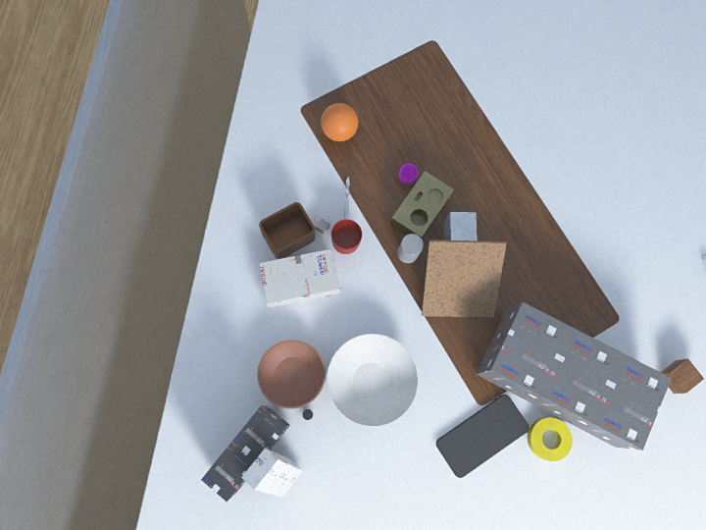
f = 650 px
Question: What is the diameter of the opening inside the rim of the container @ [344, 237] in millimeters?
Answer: 51

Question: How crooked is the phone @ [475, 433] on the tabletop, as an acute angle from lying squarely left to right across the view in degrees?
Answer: 33

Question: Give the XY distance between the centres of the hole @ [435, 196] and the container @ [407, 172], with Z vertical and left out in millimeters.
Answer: 66

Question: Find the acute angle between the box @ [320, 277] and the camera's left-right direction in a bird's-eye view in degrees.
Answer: 12

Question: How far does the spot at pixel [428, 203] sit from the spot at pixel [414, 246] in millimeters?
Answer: 89

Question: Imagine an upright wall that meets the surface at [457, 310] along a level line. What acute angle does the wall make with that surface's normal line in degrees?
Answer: 41

